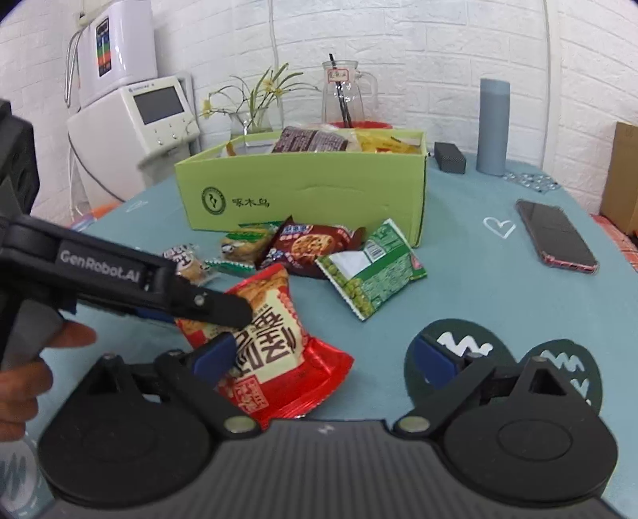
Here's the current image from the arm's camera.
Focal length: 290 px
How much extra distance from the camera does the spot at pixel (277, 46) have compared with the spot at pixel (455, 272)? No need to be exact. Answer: by 14 inches
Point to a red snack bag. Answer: (275, 347)
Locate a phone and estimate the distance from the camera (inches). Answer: (556, 235), 11 inches
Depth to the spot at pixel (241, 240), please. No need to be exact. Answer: Roughly 11 inches from the viewpoint.
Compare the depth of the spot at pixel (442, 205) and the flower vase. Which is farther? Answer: The flower vase is the more distant one.
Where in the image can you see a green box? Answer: (311, 191)
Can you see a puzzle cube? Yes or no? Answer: no
